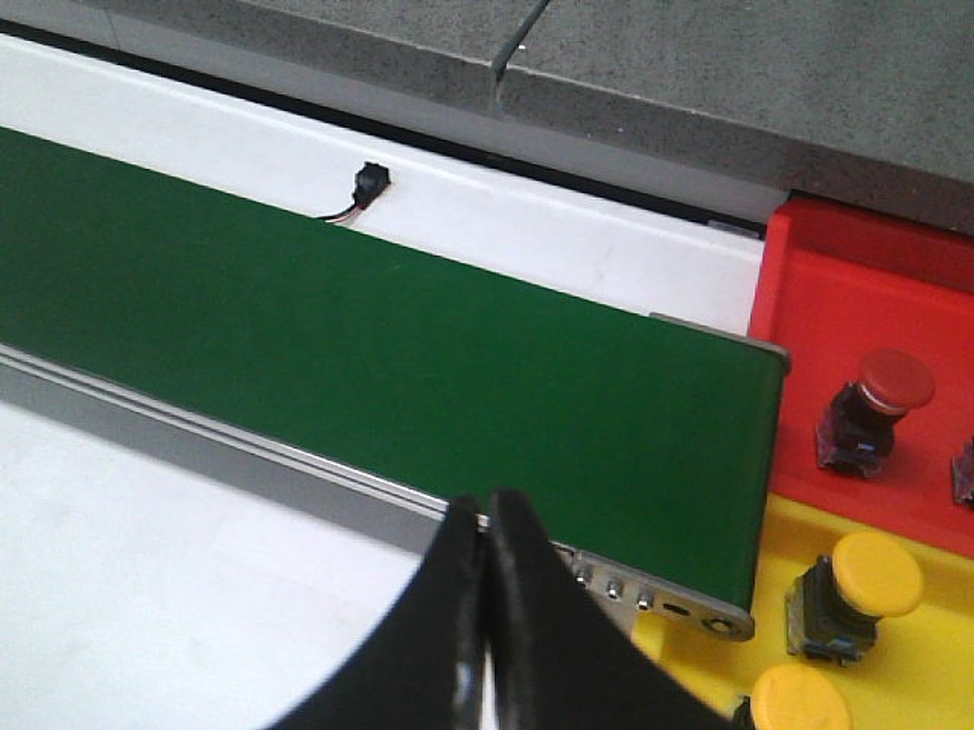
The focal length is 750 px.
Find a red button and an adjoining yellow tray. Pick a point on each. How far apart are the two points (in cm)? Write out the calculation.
Red button: at (894, 376), depth ≈ 39.0 cm
Adjoining yellow tray: at (910, 683), depth ≈ 36.5 cm
Gap across the image ≈ 14.8 cm
Depth gap = 39.0 - 36.5 = 2.5 cm
Total distance = √(gap across the image² + depth gap²) = √(14.8² + 2.5²) = 15.0 cm
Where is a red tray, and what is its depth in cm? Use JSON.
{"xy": [854, 282], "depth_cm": 54.0}
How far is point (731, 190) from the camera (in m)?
0.550
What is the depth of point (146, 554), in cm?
39.6
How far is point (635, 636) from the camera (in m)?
0.351
